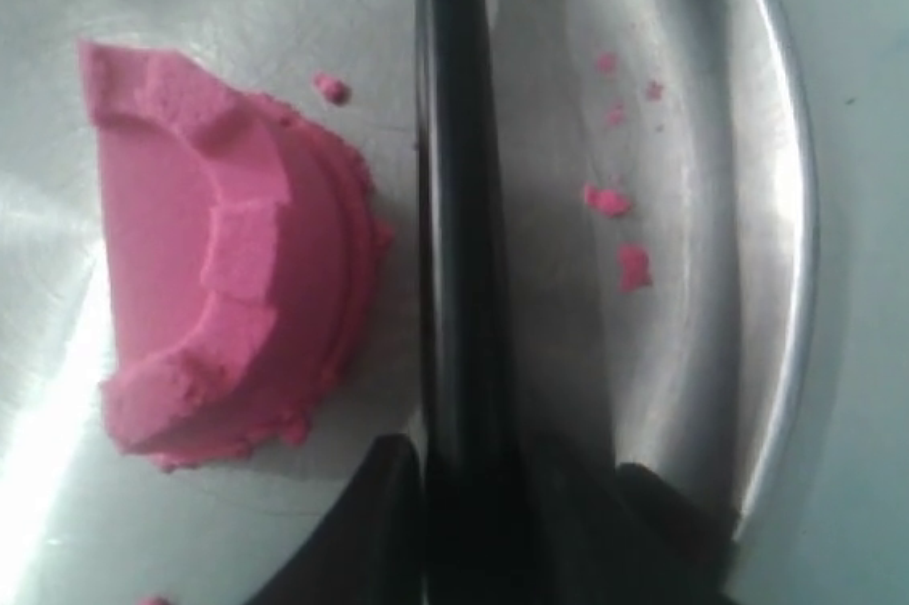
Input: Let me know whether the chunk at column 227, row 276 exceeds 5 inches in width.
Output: no
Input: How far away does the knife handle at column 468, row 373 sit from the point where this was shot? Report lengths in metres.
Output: 0.122 metres
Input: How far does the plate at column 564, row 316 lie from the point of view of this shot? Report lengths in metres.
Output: 0.152 metres
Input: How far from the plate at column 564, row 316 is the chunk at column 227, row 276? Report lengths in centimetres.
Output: 6.4 centimetres
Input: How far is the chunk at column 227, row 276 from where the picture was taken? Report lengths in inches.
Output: 4.7 inches
